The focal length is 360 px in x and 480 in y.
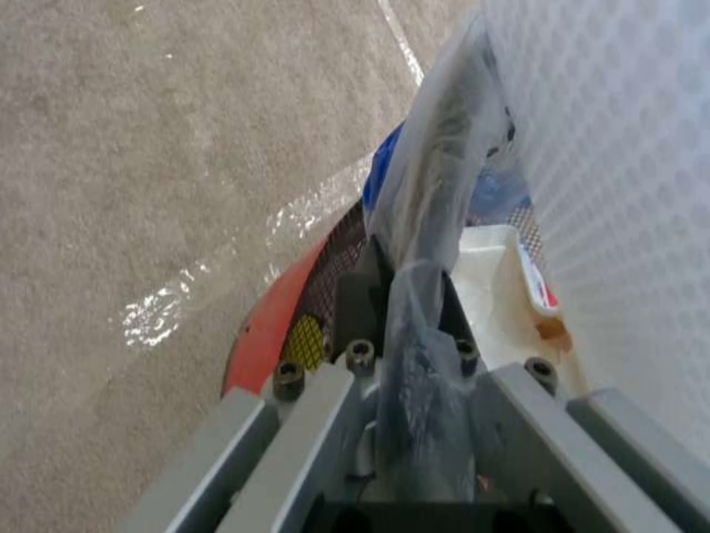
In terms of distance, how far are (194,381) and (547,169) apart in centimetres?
38.5

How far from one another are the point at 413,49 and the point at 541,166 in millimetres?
820

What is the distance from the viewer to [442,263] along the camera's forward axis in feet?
0.367

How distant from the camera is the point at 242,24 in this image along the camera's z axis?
572 mm

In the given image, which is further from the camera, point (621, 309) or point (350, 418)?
point (621, 309)

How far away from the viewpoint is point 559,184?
0.390ft

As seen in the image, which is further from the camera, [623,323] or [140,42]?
[140,42]

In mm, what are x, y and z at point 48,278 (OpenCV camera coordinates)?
(-293, 11, 346)

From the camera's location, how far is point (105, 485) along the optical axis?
13.01 inches

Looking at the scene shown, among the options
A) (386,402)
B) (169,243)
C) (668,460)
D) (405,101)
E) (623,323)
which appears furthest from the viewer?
(405,101)

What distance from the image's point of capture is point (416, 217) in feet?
0.385

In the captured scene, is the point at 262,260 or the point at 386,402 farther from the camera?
the point at 262,260

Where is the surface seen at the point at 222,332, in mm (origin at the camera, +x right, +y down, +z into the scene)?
(-155, 61, 428)

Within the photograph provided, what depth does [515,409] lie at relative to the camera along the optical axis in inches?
2.99

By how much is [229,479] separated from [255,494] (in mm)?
12

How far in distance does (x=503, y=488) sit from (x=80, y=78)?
1.687 feet

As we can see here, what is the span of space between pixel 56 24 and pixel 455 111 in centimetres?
49.9

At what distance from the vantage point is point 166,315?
398 mm

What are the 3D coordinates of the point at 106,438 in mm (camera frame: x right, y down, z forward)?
(-234, 124, 339)

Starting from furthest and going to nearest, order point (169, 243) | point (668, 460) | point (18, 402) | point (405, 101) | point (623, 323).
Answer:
point (405, 101) → point (169, 243) → point (18, 402) → point (623, 323) → point (668, 460)

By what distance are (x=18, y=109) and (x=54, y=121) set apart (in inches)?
1.11

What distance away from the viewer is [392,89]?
0.767 metres

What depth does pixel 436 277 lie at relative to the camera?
0.109m
